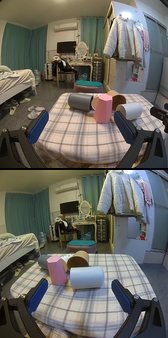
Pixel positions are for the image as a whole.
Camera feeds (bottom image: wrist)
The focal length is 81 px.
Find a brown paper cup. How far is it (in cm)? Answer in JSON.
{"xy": [79, 260], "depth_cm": 37.4}
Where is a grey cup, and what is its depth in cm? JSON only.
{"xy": [43, 262], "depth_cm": 34.7}
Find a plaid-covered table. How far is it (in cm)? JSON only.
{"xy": [80, 305], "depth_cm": 19.6}
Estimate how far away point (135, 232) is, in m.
2.496
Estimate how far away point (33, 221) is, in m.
3.079
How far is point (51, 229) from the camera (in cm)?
271.1
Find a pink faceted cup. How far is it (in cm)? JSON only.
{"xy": [57, 270], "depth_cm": 25.9}
